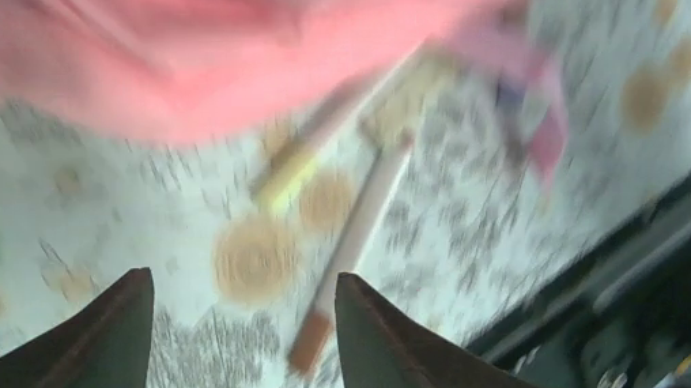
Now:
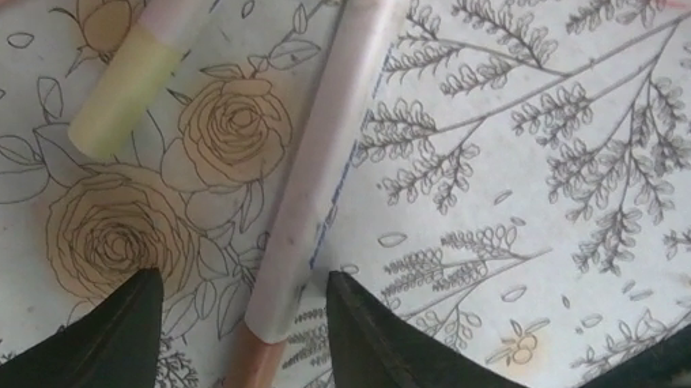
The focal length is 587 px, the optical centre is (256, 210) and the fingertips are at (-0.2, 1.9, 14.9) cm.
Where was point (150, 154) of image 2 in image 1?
[282, 212]
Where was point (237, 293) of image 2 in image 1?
[309, 293]
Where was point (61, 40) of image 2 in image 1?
[254, 150]
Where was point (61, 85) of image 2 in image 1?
[247, 171]
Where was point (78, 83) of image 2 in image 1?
[256, 172]
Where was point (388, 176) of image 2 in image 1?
[387, 236]
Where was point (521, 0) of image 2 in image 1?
[446, 159]
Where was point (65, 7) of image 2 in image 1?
[261, 135]
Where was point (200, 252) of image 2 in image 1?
[296, 268]
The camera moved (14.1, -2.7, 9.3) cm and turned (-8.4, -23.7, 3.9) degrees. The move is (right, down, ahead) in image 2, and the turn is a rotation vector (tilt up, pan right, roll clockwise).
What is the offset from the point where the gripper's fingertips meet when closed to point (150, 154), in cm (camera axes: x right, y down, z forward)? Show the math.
Same point in image 1: (282, 212)
Lens distortion: small
With the camera's turn undone = (282, 212) rotated by (8.4, 23.7, -3.9) degrees = (544, 108)
Disparity in x = 544 − 150 = 394 px
Pixels from centre = 544 − 256 = 288 px
Depth = (focal length × move right − pixels from centre × move ahead) / disparity = (587 × 14.1 − 288 × 9.3) / 394 = (8276.7 − 2678.4) / 394 = 5598.3 / 394 = 14.2 cm
Right of the camera = (x − centre x) × depth / focal length = (150 − 256) × 14.2 / 587 = -2.6 cm
Down from the camera = (y − centre y) × depth / focal length = (154 − 210) × 14.2 / 587 = -1.4 cm
From the fingertips = (right, down, depth) − fingertips = (-2.6, -1.4, 14.2) − (-0.2, 1.9, 14.9) = (-2.4, -3.3, -0.7) cm
Between the fingers? no
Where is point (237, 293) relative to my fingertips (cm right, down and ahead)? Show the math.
Same point in image 1: (309, 293)
Lens distortion: small
With the camera's turn undone = (309, 293) rotated by (8.4, 23.7, -3.9) degrees = (581, 197)
Disparity in x = 581 − 237 = 344 px
Pixels from centre = 581 − 256 = 325 px
Depth = (focal length × move right − pixels from centre × move ahead) / disparity = (587 × 14.1 − 325 × 9.3) / 344 = (8276.7 − 3022.5) / 344 = 5254.2 / 344 = 15.3 cm
Right of the camera = (x − centre x) × depth / focal length = (237 − 256) × 15.3 / 587 = -0.5 cm
Down from the camera = (y − centre y) × depth / focal length = (293 − 210) × 15.3 / 587 = 2.2 cm
From the fingertips = (right, down, depth) − fingertips = (-0.5, 2.2, 15.3) − (-0.2, 1.9, 14.9) = (-0.3, 0.3, 0.4) cm
Between the fingers? yes
